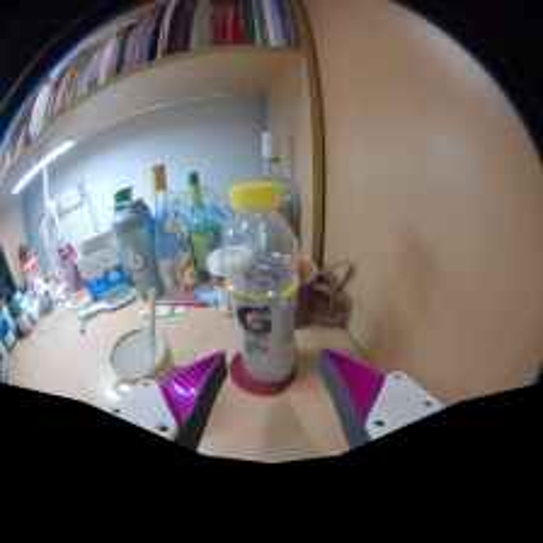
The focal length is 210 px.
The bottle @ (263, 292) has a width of 6.3 centimeters.
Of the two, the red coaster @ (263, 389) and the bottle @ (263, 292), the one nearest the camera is the bottle.
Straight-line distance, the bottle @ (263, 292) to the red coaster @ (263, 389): 16.1 centimeters.
